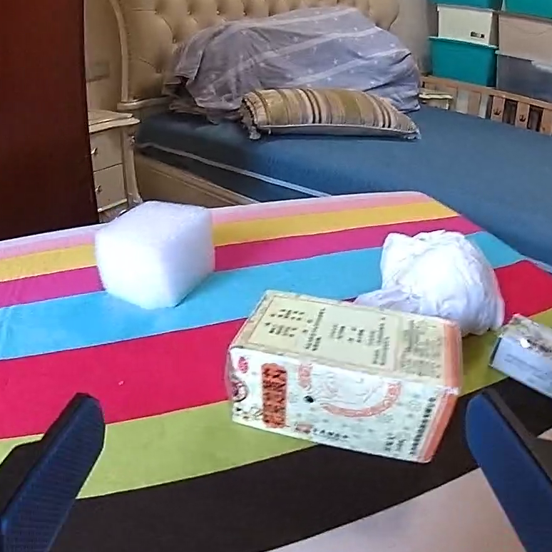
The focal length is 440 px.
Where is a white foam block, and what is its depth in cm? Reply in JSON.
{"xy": [154, 253], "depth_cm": 27.3}
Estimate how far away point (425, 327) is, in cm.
19.8
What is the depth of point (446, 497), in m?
0.17
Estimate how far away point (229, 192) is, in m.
1.41
